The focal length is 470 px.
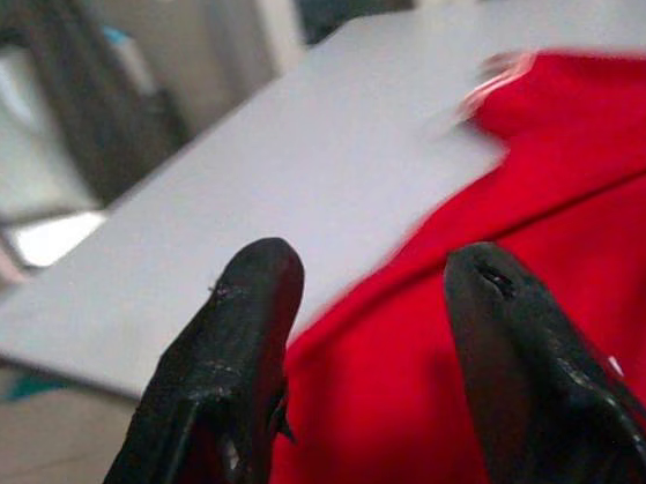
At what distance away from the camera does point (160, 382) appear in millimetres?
62

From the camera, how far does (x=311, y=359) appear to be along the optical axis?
17.9 centimetres

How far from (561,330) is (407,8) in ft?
3.316

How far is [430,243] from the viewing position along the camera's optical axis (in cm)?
22.3

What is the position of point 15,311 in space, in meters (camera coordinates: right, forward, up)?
(-0.184, 0.280, -0.041)

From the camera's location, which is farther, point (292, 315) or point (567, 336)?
point (292, 315)

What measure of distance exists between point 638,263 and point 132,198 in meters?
0.348

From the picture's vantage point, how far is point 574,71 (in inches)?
13.78

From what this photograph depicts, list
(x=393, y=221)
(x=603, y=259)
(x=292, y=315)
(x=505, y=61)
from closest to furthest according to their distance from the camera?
(x=292, y=315)
(x=603, y=259)
(x=393, y=221)
(x=505, y=61)

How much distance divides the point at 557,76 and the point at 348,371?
1.004ft

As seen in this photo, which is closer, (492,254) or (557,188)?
(492,254)

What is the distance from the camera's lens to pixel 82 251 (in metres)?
0.323

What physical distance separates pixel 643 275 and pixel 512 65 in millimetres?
278

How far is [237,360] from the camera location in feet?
0.207

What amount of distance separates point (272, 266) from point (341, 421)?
8.7 centimetres

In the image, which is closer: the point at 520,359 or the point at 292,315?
the point at 520,359

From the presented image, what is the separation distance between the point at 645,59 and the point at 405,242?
252mm

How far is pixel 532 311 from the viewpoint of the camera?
6.9 cm

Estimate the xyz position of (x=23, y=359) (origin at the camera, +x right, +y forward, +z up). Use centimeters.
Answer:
(-15.2, 23.9, -6.0)

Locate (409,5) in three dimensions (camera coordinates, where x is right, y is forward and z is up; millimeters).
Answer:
(176, 924, 481)

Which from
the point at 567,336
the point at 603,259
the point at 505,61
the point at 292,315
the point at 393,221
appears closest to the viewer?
the point at 567,336

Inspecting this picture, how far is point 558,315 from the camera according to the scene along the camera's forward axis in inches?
2.68

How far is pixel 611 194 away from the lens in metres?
0.217
